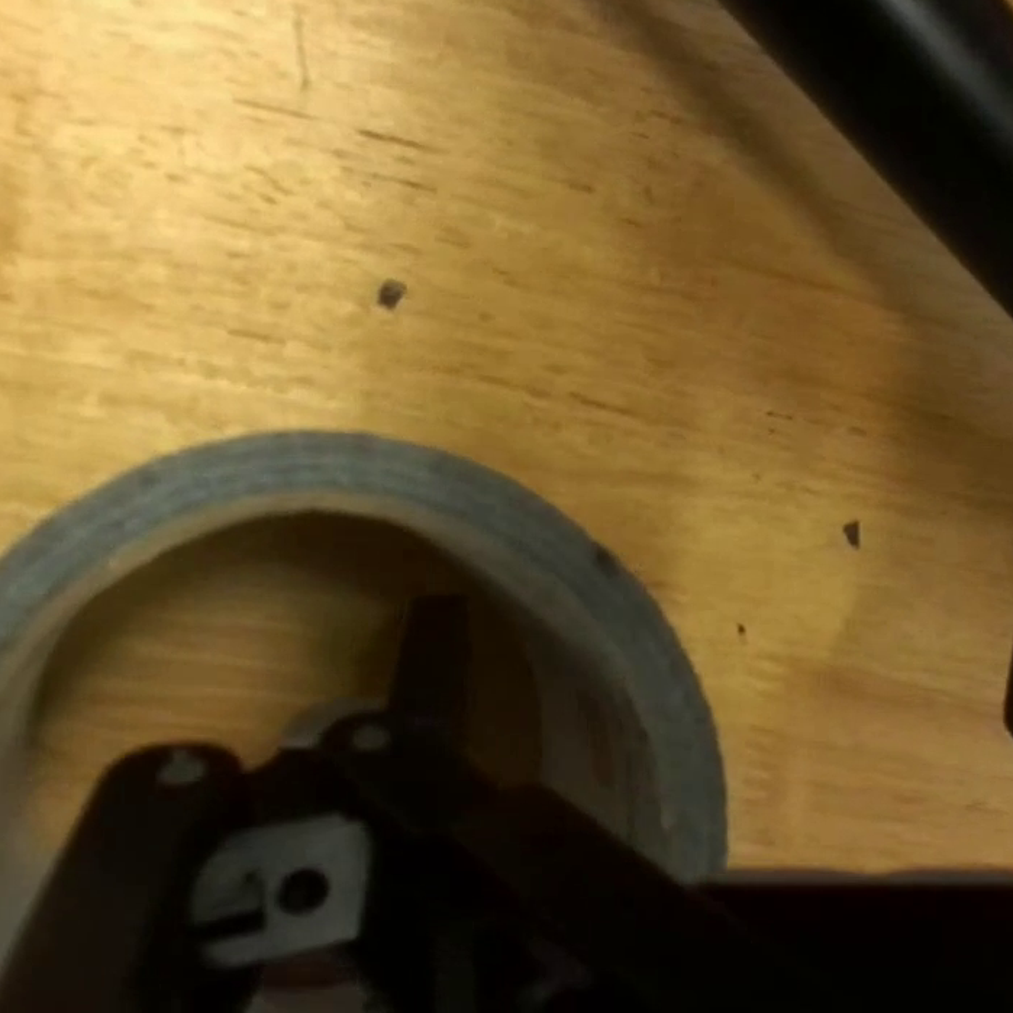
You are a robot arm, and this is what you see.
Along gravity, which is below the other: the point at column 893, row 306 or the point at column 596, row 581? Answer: The point at column 893, row 306 is lower.
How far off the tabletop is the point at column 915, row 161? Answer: It's 3.4cm up.
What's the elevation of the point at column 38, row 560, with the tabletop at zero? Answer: It's 4.8cm up.
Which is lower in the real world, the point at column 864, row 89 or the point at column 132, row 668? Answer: The point at column 132, row 668 is lower.
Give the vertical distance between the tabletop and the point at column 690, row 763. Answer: Its height is 5.0cm.
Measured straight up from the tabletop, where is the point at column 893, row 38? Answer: Its height is 4.1cm.
